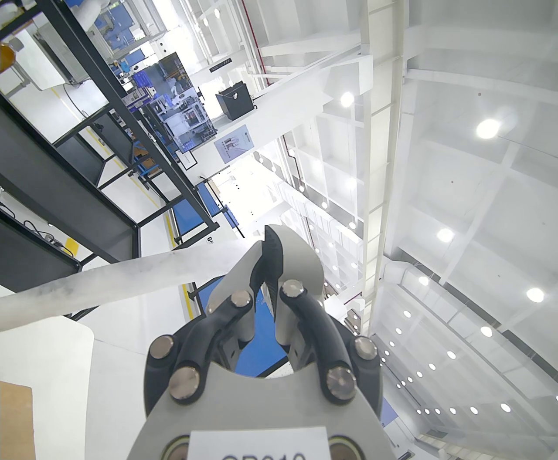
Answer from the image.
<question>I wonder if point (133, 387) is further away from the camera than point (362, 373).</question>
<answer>Yep</answer>
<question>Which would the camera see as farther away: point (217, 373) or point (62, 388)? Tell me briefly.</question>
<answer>It would be point (62, 388).</answer>
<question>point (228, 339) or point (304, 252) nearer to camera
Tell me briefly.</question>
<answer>Point (228, 339) is nearer the lens.</answer>
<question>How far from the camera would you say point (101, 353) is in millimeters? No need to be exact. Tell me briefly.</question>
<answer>Point (101, 353) sits about 1273 mm away.</answer>
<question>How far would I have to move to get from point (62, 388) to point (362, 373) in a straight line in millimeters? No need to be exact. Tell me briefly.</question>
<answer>It comes to 716 mm.</answer>
